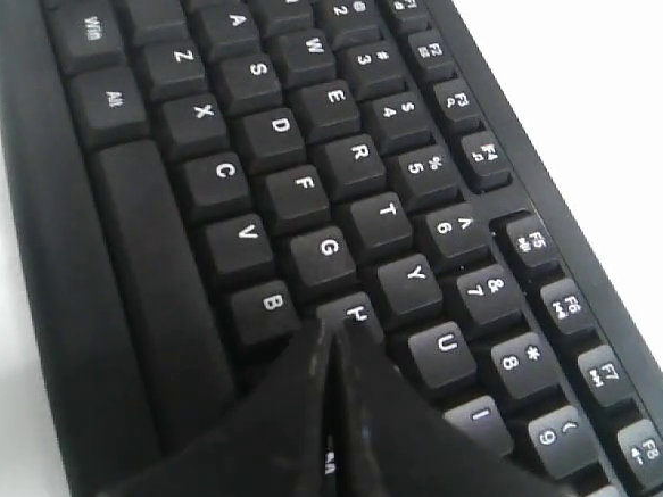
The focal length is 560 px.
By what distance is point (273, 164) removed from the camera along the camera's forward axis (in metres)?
0.152

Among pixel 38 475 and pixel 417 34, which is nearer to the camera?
pixel 38 475

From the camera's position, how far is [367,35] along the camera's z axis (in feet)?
0.566

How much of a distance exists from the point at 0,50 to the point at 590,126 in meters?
0.192

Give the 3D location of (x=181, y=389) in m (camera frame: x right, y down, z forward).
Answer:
(-0.034, 0.032, 0.127)

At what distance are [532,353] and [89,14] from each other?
152 millimetres

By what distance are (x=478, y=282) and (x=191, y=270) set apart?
73mm

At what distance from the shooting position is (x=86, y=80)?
0.151 m

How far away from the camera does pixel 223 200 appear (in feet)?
0.473

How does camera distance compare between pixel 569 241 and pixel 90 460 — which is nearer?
pixel 90 460

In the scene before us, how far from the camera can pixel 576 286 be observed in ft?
0.500

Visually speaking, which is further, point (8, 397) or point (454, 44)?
point (454, 44)

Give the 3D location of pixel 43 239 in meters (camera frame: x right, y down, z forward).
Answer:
(-0.071, -0.002, 0.138)

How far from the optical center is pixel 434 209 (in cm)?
15.4

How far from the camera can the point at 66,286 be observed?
0.134 m

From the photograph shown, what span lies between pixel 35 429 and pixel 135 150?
0.072 m

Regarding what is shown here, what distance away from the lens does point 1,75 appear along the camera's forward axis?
0.153m
